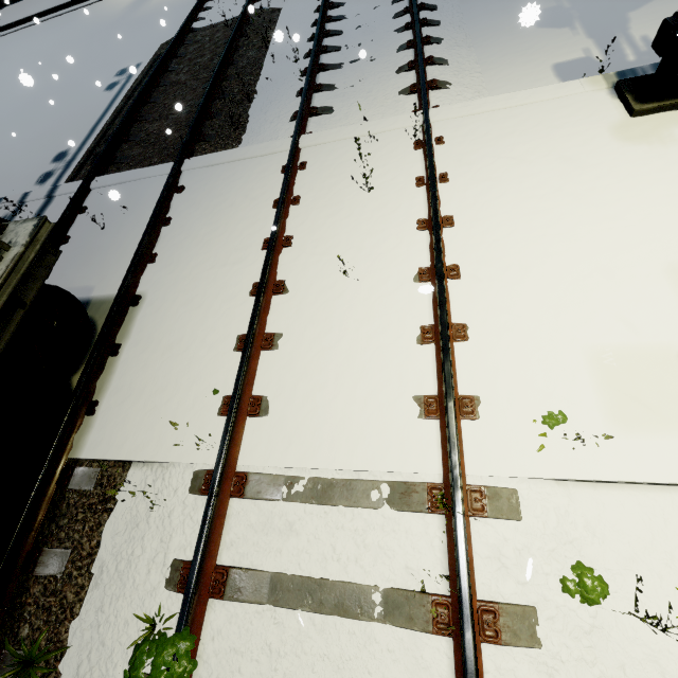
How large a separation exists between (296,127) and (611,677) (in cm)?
714

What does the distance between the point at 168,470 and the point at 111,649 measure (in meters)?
1.43

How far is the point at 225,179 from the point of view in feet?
18.8

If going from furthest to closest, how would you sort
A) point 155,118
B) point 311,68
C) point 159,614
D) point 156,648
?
point 155,118, point 311,68, point 159,614, point 156,648

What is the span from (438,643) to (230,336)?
341 cm

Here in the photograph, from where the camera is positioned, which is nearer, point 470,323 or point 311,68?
point 470,323

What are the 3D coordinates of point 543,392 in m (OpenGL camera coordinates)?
(1.79, -0.47, -2.96)

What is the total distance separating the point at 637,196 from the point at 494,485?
3.49m

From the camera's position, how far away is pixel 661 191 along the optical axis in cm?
362

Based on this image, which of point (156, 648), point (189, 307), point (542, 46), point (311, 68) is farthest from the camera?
point (311, 68)

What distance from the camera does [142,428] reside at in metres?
3.75

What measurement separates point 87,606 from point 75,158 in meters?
9.44

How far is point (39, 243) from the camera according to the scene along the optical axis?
11.6 feet

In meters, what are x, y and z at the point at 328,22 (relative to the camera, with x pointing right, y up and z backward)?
(-0.24, 7.51, -8.05)

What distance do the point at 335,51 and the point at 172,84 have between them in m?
4.43

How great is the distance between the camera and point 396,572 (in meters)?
2.62

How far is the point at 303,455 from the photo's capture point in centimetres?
317

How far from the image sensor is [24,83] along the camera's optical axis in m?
5.08

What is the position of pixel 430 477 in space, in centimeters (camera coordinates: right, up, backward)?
(78, -117, -287)

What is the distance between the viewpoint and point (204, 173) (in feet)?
19.6

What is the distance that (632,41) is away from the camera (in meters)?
5.37

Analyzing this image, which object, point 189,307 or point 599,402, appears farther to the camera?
point 189,307

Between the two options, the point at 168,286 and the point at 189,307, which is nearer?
the point at 189,307
